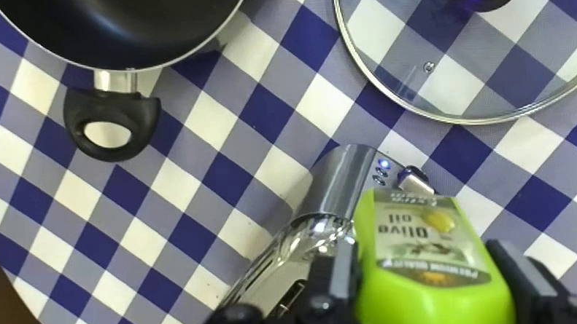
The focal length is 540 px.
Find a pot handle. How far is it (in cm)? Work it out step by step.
Position in the image: (121, 108)
Opposite edges: (73, 139), (145, 97)
Span in the image = sqrt((145 - 73)^2 + (139 - 97)^2) = 83 px
True span: about 7.0 cm
Depth = focal length * true span / span in the image = 540 * 7.0 / 83 = 45.5 cm
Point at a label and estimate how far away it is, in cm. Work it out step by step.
Position in the image: (426, 245)
Opposite edges: (376, 238), (473, 238)
Span in the image = 473 - 376 = 97 px
True span: about 3.1 cm
Depth = focal length * true span / span in the image = 540 * 3.1 / 97 = 17.3 cm
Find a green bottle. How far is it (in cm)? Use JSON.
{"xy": [432, 297], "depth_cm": 13.4}
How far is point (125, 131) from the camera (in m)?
0.471
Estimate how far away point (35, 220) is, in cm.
60.5
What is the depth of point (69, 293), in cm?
63.4
